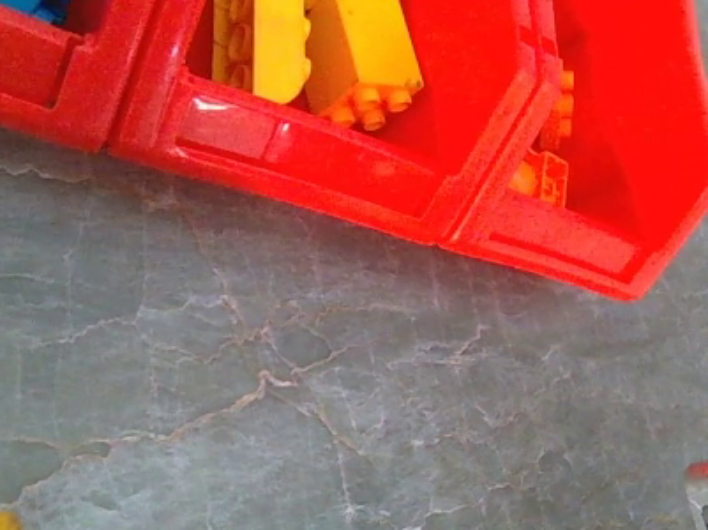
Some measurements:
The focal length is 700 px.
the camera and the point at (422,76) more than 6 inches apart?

yes

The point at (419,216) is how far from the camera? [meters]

0.242 meters

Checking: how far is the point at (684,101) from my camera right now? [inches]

12.2 inches

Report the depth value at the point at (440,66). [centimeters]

26.0 centimeters

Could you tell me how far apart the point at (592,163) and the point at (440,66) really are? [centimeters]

12.1 centimeters

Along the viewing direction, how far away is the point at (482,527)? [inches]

10.4 inches

